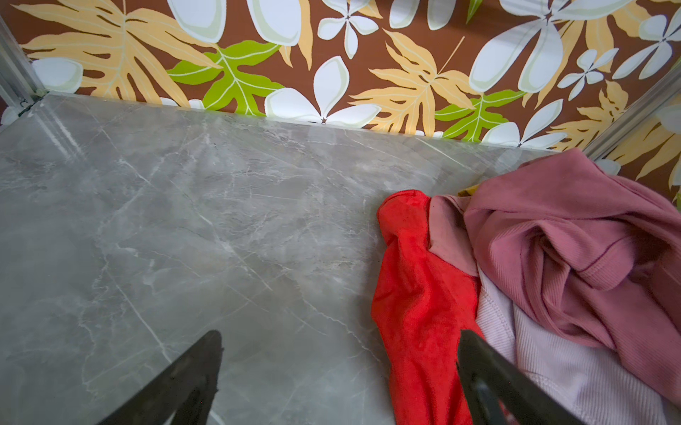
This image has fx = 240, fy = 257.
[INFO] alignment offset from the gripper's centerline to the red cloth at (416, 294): right 7.1 centimeters / down 7.2 centimeters
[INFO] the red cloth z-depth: 21.6 centimeters
